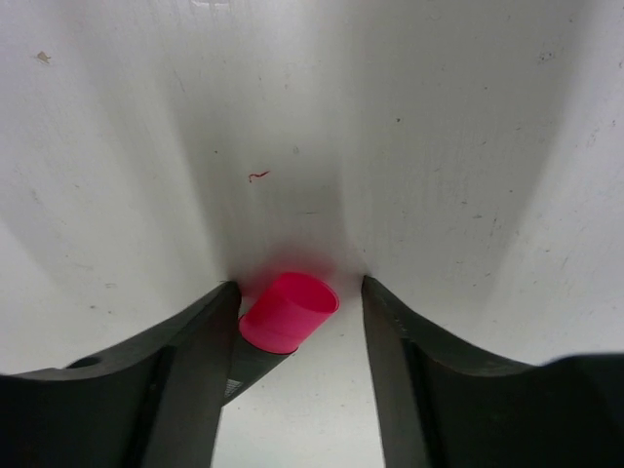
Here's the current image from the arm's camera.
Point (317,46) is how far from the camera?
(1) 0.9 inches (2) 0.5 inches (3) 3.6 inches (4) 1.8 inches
(3) 3.6 inches
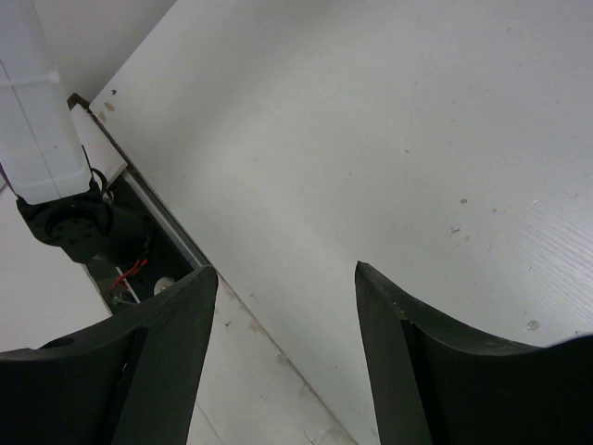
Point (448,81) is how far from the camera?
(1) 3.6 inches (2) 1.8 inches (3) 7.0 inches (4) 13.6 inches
(4) 13.6 inches
